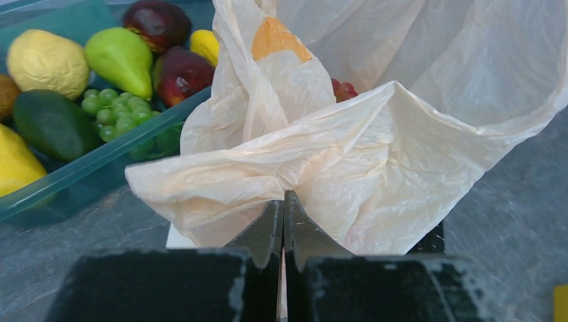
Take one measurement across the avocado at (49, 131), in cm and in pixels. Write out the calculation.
Physical span ~ 5.6 cm
Opposite edges: (35, 148), (74, 103)
Span in pixels = sqrt((74 - 35)**2 + (148 - 103)**2) = 60 px
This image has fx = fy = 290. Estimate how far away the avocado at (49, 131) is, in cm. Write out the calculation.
Depth = focal length * physical span / span in pixels = 290 * 5.6 / 60 = 27.1 cm
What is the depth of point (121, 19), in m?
0.392
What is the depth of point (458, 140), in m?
0.145
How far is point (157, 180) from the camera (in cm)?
12.5
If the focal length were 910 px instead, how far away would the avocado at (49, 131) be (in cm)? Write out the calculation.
Depth = focal length * physical span / span in pixels = 910 * 5.6 / 60 = 84.9 cm
